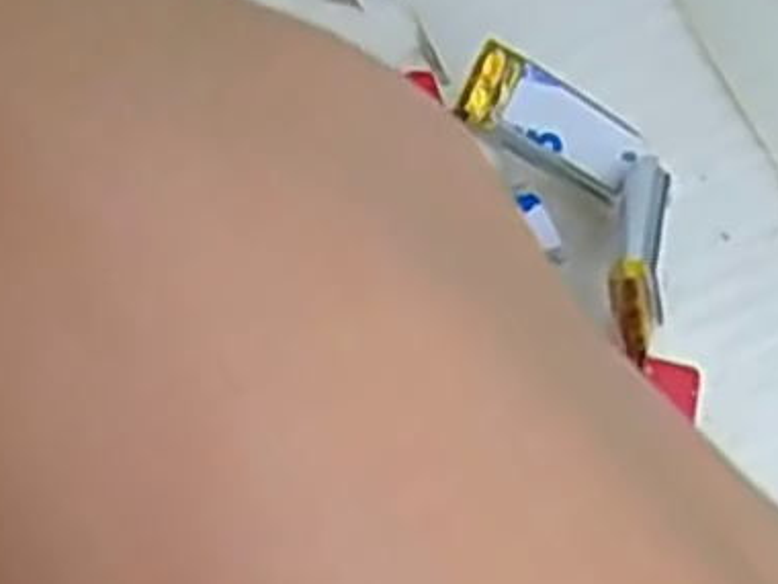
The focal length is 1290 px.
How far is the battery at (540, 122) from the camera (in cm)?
20.4
